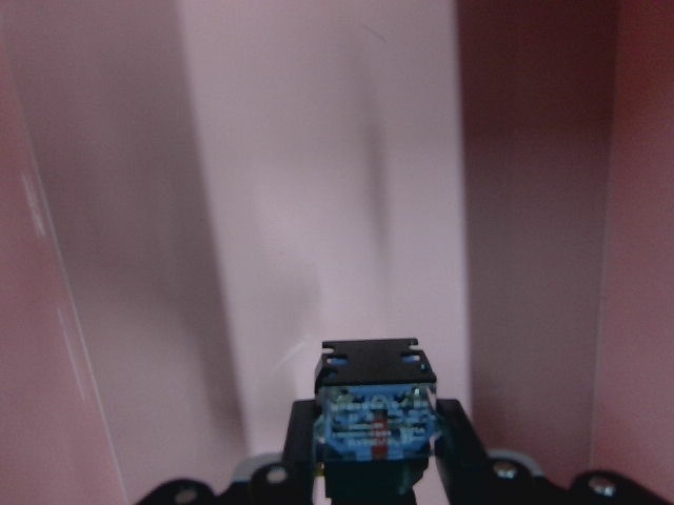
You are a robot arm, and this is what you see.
The depth at pixel (x=401, y=219) is 19.2 centimeters.
Relative to the camera, pixel (x=68, y=356) sits at a depth of 18.6 centimeters.
The distance between the lens and pixel (x=470, y=211) is 19.3 centimeters.
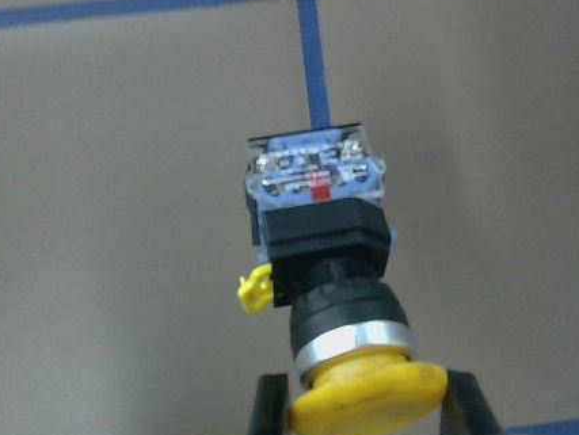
The depth at pixel (x=400, y=76) is 30.0 centimeters.
Relative to the camera, pixel (x=140, y=103) sits at a depth of 30.0 centimeters.
The distance between the lens and pixel (x=176, y=224) is 29.7 centimeters.
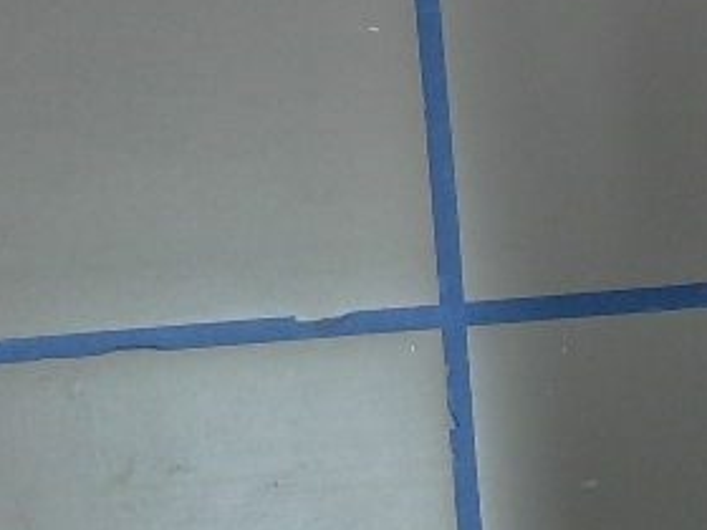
The depth at pixel (x=627, y=215) is 45.8 centimeters.
Relative to the camera, pixel (x=516, y=281) sits at a depth of 46.5 centimeters.
The distance between the lens and pixel (x=236, y=309) is 47.9 centimeters.
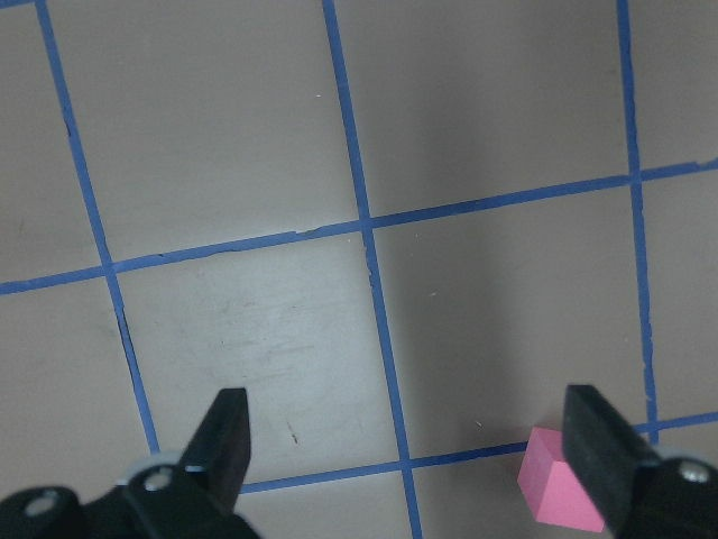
The depth at pixel (x=675, y=301) is 47.6 centimeters.
Relative to the camera, pixel (x=169, y=55) sits at a depth of 44.0 centimeters.
The distance between the lens and pixel (x=191, y=82) is 44.4 centimeters.
